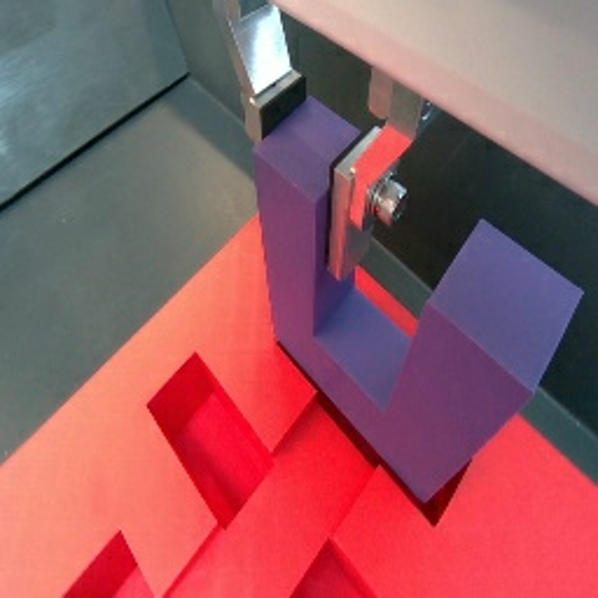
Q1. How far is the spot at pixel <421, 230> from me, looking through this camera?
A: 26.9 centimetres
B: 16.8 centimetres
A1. A: 26.9 centimetres

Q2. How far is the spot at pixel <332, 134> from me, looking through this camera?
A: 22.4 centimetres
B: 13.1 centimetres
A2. B: 13.1 centimetres

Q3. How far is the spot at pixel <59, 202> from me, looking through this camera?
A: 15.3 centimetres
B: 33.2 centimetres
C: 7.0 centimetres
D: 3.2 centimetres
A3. B: 33.2 centimetres

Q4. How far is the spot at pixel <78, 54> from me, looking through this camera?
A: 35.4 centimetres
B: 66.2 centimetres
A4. A: 35.4 centimetres

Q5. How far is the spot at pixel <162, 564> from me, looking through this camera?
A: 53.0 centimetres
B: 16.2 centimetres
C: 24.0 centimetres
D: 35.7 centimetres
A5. B: 16.2 centimetres

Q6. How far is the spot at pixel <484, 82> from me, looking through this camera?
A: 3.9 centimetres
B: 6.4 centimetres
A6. B: 6.4 centimetres

